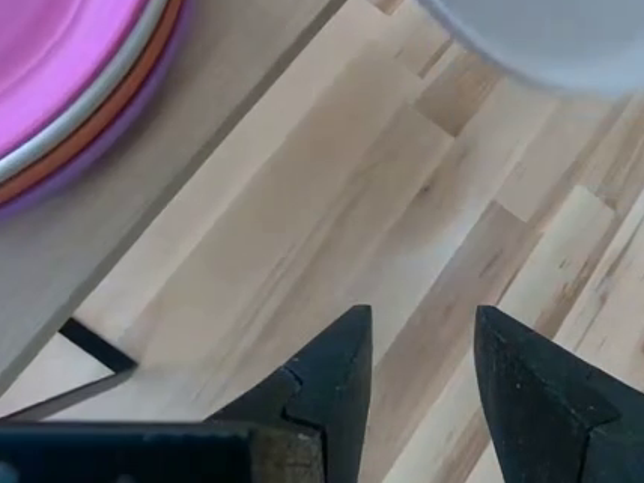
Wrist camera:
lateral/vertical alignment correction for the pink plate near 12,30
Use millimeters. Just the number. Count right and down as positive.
[-115, -65]
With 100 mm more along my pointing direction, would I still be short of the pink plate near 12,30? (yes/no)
no
